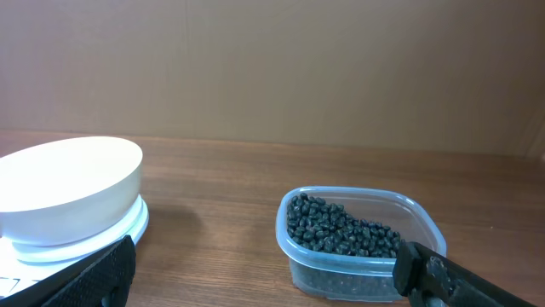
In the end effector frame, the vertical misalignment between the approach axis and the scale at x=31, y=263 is 148 mm down.
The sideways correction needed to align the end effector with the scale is 246 mm left.
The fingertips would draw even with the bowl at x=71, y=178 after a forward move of 250 mm.
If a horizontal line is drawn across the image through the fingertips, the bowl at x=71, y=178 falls above it.
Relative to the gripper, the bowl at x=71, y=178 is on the left.
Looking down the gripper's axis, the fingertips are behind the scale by 135 mm.
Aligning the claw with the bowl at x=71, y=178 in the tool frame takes 272 mm left and 115 mm down.
